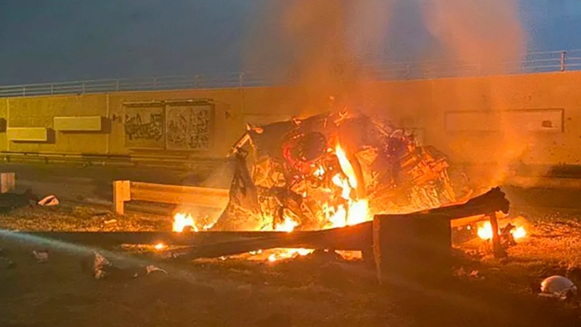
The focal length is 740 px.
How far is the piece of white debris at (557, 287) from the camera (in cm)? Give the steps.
Opposite edges: (540, 283), (576, 291)
Actual size ≈ 37.7 cm
Size in pixels = √((576 - 540)² + (291 - 283)²) = 37 px
Depth = focal length × actual size / size in pixels = 740 × 37.7 / 37 = 754.0 cm
